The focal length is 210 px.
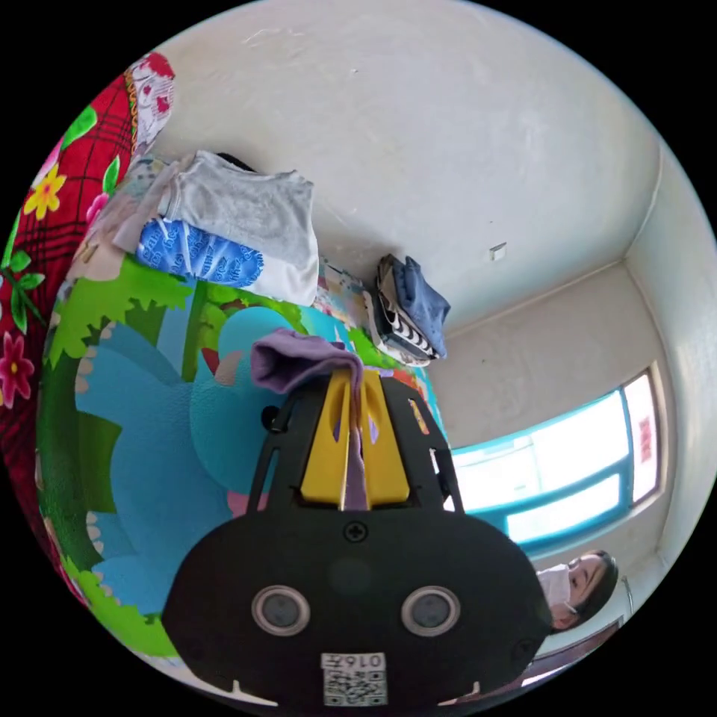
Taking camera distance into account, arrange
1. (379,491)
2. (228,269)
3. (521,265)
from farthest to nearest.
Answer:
(521,265)
(228,269)
(379,491)

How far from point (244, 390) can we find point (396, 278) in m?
0.743

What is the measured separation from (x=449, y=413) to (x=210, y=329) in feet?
7.590

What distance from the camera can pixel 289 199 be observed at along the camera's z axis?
0.394 meters

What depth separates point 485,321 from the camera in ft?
6.761

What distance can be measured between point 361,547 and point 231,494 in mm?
316

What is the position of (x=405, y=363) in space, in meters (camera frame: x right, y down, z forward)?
(0.219, -0.003, 1.075)

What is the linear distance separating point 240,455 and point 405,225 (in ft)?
3.124

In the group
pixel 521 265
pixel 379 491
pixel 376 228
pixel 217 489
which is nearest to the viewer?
pixel 379 491

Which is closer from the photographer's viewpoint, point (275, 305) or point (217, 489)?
point (217, 489)

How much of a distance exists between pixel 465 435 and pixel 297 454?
94.87 inches

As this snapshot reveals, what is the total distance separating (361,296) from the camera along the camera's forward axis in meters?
1.006

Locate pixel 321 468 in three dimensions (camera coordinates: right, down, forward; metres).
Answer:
(-0.015, 0.037, 0.068)

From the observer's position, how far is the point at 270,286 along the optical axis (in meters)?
0.402

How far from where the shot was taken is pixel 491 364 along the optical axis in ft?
6.519

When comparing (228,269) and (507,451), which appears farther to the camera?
(507,451)

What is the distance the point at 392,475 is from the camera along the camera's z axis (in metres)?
0.066

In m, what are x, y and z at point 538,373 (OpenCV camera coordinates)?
(1.792, 0.095, 1.703)

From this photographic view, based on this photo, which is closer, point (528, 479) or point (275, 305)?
point (275, 305)

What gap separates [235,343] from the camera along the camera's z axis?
1.159ft

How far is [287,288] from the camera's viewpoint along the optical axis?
0.435m

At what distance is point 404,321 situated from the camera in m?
0.812

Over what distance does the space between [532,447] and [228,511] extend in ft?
8.871
